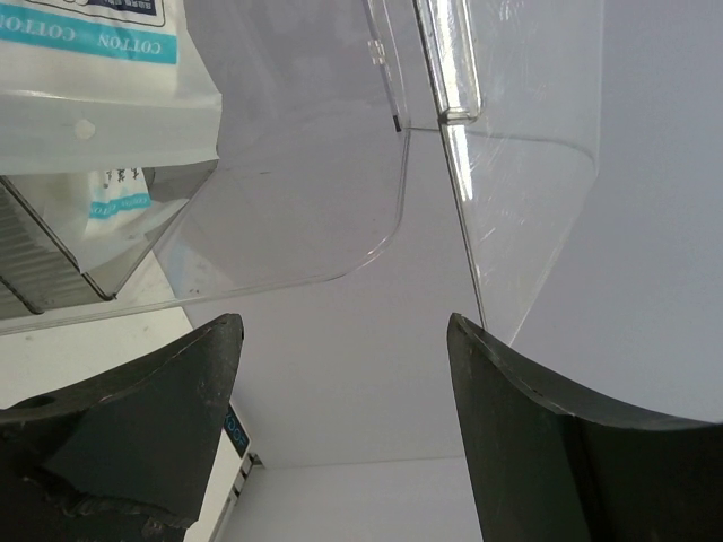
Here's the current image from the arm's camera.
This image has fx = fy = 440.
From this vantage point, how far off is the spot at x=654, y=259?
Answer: The spot at x=654, y=259 sits about 43cm away.
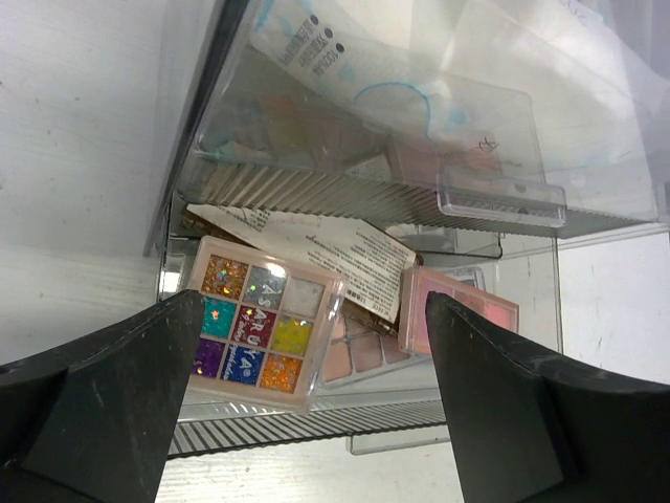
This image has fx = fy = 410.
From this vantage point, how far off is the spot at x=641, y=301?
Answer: The spot at x=641, y=301 sits about 48cm away.
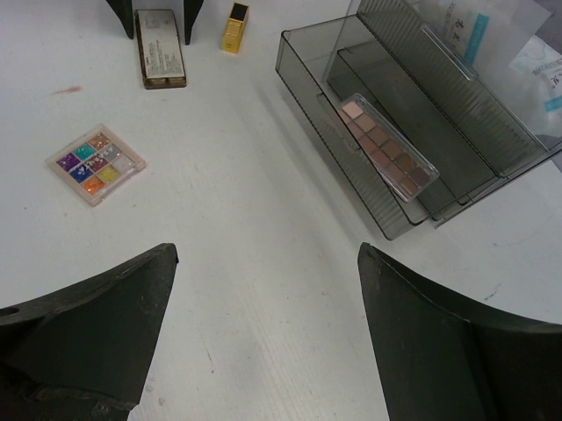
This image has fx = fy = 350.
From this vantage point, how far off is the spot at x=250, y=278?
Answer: The spot at x=250, y=278 sits about 35cm away.
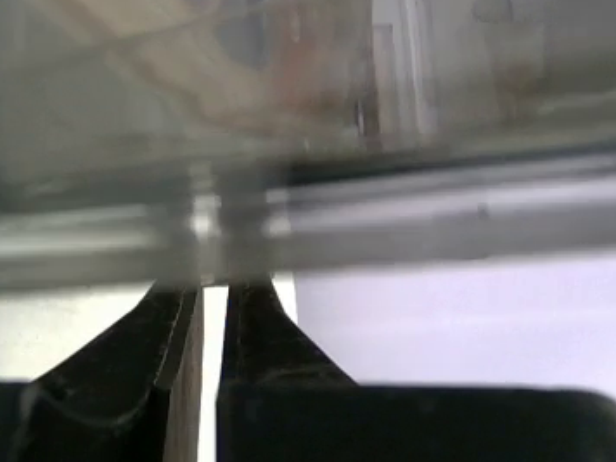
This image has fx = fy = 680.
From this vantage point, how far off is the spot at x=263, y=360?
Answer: The spot at x=263, y=360 sits about 9cm away.
